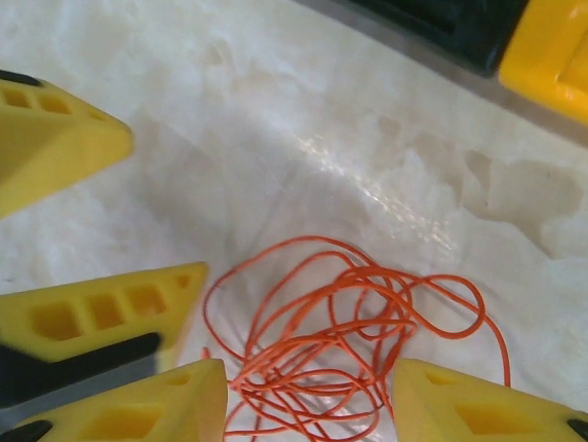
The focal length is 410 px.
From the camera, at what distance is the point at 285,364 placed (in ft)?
0.545

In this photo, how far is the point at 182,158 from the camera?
0.203 m

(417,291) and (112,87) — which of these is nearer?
(417,291)

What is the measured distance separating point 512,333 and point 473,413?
0.078 m

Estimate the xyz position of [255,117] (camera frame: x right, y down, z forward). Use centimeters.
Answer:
(-1.8, -4.7, 18.6)

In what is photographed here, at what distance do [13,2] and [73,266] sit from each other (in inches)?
7.34

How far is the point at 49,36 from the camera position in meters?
0.256

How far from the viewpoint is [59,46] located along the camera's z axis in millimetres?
252

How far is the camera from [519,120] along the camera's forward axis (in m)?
0.138

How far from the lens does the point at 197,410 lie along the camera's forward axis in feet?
0.235

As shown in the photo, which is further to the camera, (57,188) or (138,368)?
(57,188)

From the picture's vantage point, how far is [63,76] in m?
0.248

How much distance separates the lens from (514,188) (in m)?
0.138

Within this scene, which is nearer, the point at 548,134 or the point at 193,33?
the point at 548,134

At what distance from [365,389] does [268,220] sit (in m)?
0.080

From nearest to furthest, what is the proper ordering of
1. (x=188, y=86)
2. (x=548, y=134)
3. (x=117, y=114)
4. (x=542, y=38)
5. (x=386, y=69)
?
(x=542, y=38) < (x=548, y=134) < (x=386, y=69) < (x=188, y=86) < (x=117, y=114)

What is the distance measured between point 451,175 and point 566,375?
7.7 cm

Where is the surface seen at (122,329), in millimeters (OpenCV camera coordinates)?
(-44, 28, 104)

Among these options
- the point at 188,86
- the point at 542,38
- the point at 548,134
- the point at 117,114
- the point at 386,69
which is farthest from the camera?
the point at 117,114

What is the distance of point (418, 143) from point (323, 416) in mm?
113

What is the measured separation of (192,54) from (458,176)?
0.468 feet

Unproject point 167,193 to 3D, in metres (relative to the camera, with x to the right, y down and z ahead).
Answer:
(-0.064, -0.014, 0.206)

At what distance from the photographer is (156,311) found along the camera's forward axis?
0.115 m
